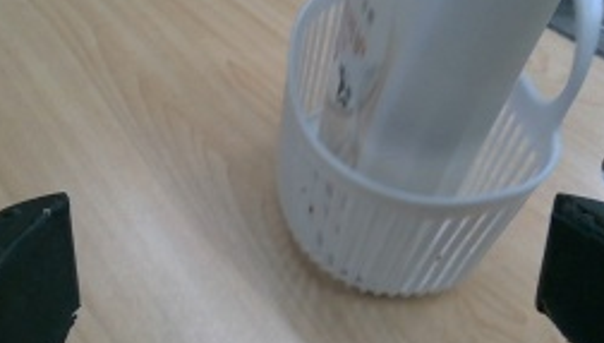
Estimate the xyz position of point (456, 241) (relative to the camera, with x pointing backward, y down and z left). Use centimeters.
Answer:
(-20.1, 2.6, -5.8)

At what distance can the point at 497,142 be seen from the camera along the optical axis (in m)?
0.224

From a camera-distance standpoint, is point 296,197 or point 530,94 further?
point 296,197

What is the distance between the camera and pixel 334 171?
18.5cm

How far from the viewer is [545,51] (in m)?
0.383

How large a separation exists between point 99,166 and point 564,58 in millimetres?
320

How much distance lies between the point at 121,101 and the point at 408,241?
202mm

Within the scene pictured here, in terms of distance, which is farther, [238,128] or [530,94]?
[238,128]

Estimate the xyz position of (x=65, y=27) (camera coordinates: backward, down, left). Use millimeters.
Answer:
(-354, -101, 166)

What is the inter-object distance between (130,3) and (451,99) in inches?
11.53

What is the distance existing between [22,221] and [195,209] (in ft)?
0.644

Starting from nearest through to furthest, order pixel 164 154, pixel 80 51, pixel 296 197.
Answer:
pixel 296 197, pixel 164 154, pixel 80 51

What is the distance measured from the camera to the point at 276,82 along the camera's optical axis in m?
0.337

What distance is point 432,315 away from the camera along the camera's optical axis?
247 mm

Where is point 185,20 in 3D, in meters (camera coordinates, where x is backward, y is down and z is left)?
(-0.369, -0.108, 0.084)

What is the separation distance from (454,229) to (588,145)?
0.604 feet

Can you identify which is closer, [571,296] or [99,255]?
[571,296]

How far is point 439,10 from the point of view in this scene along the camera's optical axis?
14.6 centimetres

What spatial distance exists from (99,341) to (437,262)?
0.149 m

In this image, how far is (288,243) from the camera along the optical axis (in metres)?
0.264

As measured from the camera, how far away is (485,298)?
0.256m

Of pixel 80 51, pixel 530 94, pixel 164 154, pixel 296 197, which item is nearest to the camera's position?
pixel 530 94

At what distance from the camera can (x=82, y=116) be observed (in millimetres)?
304
